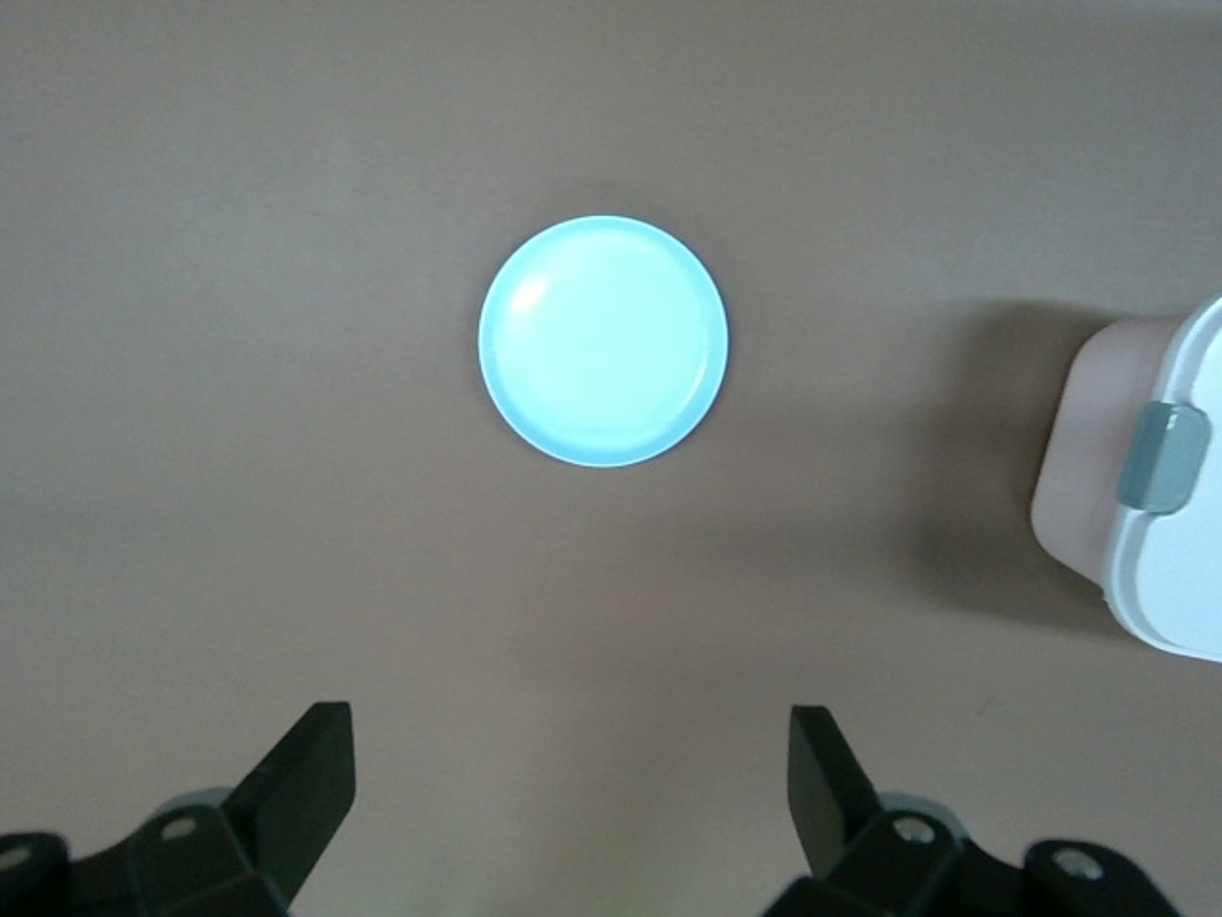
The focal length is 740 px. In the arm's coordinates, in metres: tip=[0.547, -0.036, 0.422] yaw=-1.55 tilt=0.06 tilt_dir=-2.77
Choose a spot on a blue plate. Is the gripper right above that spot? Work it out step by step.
Blue plate: pixel (604, 339)
Going straight down, the gripper lands at: (593, 467)
Error right in the image ≈ 0.010 m
Error up in the image ≈ 0.100 m
Image right, in the arm's axes = (cos(yaw), sin(yaw)) = (cos(-1.55), sin(-1.55)) = (0.021, -1.000)
Image up, in the arm's axes = (-sin(yaw), cos(yaw)) = (1.000, 0.021)
Move = error right × image right + error up × image up = 0.010 × (0.021, -1.000) + 0.100 × (1.000, 0.021) = (0.100, -0.008) m
New position = tip + move = (0.547, -0.036) + (0.100, -0.008) = (0.647, -0.044) m
Length of the move = √(0.100² + (-0.008)²) = 0.100 m
Lined up (within 0.02 m)? 0.100 ≥ 0.02, so no
